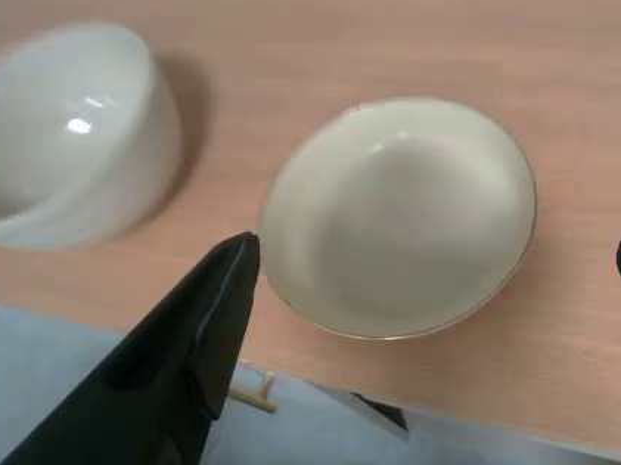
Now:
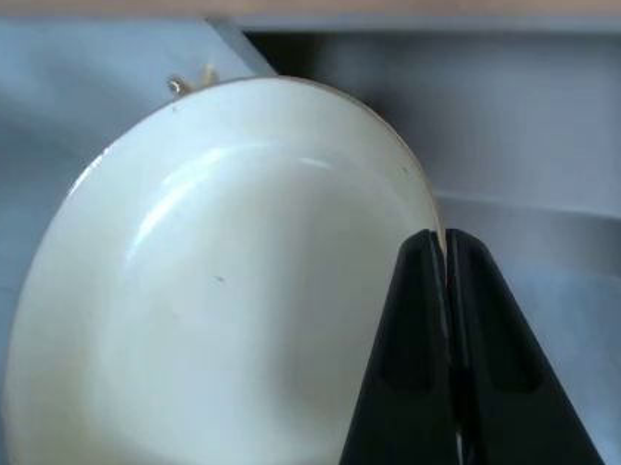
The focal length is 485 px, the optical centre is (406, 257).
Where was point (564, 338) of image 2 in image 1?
out of view
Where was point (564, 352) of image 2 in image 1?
out of view
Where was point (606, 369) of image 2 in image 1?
out of view
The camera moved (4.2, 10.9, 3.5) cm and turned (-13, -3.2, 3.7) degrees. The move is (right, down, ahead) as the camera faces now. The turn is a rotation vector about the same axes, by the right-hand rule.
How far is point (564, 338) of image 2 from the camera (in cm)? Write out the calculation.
Same point in image 1: out of view, so can't triangulate
Estimated depth ≈ 89.9 cm
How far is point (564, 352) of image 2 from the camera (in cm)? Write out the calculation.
Same point in image 1: out of view, so can't triangulate
Estimated depth ≈ 89.3 cm
